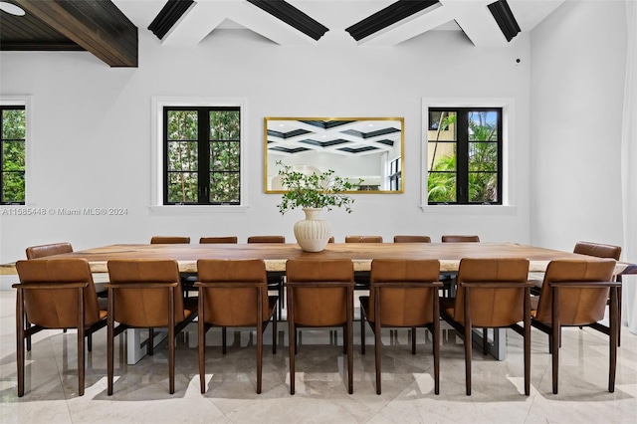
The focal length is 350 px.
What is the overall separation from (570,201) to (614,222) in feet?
1.99

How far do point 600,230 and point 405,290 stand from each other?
2.69m

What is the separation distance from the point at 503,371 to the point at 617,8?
3.44 metres

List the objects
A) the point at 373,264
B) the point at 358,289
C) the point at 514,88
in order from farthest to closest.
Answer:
the point at 514,88, the point at 358,289, the point at 373,264

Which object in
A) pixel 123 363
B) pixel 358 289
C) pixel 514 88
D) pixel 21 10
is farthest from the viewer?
pixel 514 88

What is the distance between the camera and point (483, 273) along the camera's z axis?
199 centimetres

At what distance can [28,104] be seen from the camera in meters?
4.54

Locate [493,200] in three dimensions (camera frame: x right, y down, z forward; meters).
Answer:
(2.39, -0.16, 4.80)

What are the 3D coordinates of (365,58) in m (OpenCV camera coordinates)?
(0.62, -2.01, 4.59)

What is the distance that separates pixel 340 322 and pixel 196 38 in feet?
13.1

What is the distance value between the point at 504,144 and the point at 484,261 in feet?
11.1

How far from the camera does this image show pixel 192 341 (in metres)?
2.90

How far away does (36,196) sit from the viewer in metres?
4.58

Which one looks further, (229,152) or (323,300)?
(229,152)

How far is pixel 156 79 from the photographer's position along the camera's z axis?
455 centimetres

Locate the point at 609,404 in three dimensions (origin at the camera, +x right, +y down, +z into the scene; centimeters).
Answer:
(161, 106, 194)

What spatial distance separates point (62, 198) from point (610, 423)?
18.8 feet

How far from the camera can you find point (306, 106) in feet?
15.1

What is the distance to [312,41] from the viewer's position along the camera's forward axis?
14.6 feet

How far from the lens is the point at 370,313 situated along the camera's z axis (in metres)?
2.10

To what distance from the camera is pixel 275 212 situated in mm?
4641

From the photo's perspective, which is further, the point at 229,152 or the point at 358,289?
the point at 229,152

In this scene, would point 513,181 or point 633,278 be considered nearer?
point 633,278
